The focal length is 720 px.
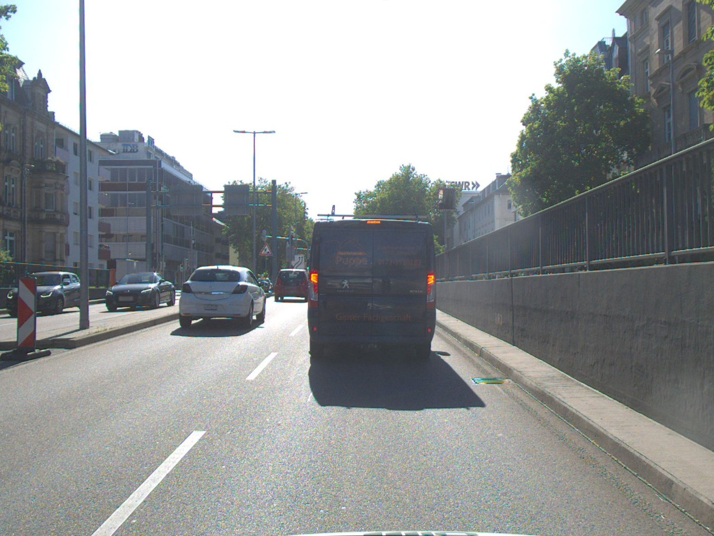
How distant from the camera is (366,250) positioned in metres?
11.0

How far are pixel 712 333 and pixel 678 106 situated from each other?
32.5 metres

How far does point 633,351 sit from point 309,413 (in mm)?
3321

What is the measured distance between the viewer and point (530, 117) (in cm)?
4149

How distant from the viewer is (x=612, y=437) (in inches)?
238

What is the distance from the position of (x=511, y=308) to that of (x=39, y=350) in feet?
25.7

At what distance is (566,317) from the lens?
9.34m

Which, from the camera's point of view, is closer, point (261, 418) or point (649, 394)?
point (649, 394)

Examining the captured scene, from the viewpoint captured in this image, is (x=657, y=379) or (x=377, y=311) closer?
(x=657, y=379)

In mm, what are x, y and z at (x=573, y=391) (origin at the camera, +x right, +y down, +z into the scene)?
(2399, 1304, 7921)

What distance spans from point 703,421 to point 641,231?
2537mm

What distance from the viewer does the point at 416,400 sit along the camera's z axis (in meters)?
8.17

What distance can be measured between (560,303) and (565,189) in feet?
95.8

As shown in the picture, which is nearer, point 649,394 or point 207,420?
point 649,394

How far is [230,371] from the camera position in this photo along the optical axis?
405 inches

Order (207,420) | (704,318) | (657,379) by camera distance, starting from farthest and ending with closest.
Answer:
1. (207,420)
2. (657,379)
3. (704,318)

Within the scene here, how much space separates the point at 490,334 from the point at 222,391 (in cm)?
710

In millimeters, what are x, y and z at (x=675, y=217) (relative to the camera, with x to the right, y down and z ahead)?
(3050, -460, 6790)

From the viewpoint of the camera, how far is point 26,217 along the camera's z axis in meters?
52.6

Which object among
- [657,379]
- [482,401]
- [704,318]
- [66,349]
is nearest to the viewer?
[704,318]

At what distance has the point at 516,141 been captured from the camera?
40.6 metres

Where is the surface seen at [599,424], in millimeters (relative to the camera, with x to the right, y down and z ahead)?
(2170, 1336, 6386)

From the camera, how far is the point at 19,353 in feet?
37.2
